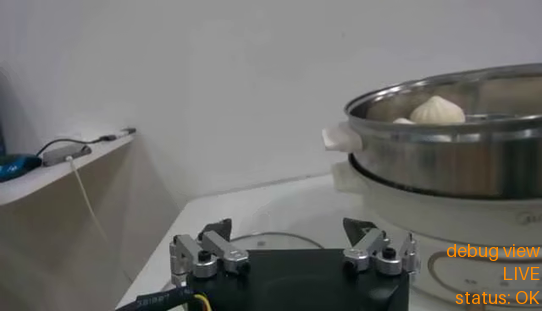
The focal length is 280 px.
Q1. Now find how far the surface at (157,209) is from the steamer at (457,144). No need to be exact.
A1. Roughly 74 centimetres

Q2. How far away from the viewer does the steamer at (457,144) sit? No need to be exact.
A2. Roughly 24 centimetres

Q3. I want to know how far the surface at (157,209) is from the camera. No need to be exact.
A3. Roughly 78 centimetres

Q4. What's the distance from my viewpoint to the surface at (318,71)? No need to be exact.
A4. Roughly 64 centimetres

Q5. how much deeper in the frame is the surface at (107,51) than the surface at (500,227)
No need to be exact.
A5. Roughly 40 centimetres

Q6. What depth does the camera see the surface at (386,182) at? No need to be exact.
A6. Roughly 31 centimetres

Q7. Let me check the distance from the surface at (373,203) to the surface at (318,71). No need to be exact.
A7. Roughly 38 centimetres

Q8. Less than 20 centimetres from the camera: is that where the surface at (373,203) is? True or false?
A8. False

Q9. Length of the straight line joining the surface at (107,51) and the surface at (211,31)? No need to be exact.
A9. Roughly 26 centimetres

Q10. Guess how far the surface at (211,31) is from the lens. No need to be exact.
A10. Roughly 62 centimetres

